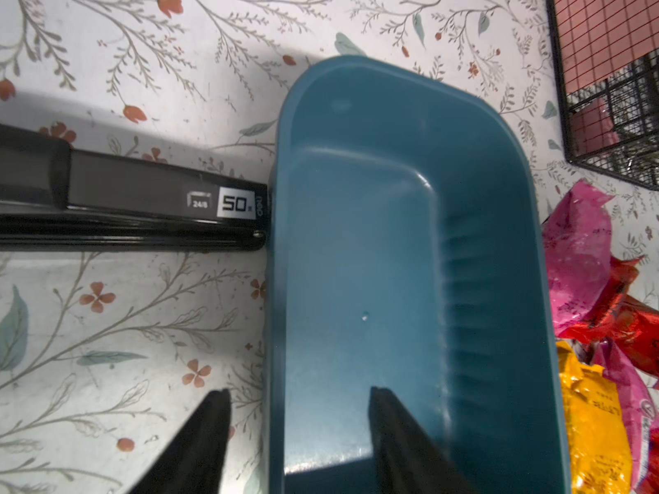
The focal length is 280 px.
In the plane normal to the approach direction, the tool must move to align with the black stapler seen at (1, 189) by 9.3 cm left and 6.4 cm up.
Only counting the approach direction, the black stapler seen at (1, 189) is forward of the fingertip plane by 2.3 cm.
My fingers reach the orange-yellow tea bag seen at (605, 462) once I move 21.0 cm right, 11.8 cm down and 4.3 cm forward.
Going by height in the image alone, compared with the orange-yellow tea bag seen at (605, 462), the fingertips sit higher.
